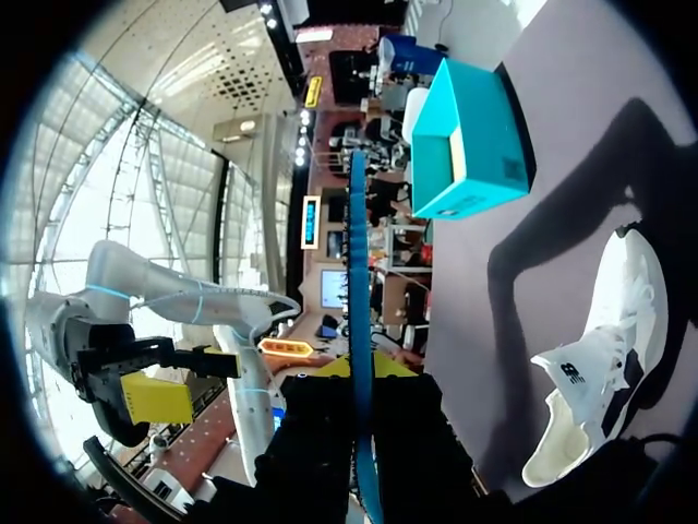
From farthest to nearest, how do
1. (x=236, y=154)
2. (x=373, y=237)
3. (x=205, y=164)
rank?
(x=236, y=154)
(x=205, y=164)
(x=373, y=237)

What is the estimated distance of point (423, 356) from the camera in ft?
9.894

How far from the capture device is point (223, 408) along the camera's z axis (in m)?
2.681

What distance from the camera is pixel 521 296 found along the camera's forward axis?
355mm

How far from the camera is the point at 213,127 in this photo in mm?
4470

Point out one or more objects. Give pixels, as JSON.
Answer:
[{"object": "insole", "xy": [357, 273]}, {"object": "dark table", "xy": [578, 87]}, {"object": "white shoe", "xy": [598, 360]}]

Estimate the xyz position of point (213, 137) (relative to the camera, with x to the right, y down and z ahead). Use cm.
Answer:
(-422.4, -367.5, 460.7)

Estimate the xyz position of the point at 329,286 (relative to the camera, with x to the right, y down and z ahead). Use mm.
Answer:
(-1057, 550, 6992)

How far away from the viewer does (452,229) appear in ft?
2.326

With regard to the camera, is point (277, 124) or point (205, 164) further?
point (277, 124)

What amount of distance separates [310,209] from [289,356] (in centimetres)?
443.7

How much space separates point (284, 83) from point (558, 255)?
6.935 meters

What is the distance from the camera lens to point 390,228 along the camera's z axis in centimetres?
259.5

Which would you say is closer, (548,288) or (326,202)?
(548,288)

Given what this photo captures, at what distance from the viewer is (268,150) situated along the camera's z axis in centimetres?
543.6

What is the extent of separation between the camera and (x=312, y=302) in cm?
715.5

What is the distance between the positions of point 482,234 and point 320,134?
6.668m

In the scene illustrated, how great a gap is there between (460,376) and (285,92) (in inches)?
276.02
